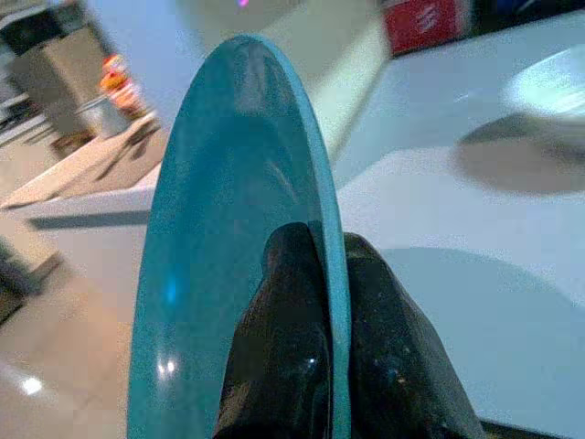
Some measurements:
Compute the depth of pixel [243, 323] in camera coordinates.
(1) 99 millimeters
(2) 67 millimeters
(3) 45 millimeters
2
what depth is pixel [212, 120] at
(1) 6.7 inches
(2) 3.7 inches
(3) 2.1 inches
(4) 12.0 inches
1
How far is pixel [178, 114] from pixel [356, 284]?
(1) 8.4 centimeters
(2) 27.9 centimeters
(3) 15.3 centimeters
3
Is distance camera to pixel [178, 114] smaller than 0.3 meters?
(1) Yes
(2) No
1
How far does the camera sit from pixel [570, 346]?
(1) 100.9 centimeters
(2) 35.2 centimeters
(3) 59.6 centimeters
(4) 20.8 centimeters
4
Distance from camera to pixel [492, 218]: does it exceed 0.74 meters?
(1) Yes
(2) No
2
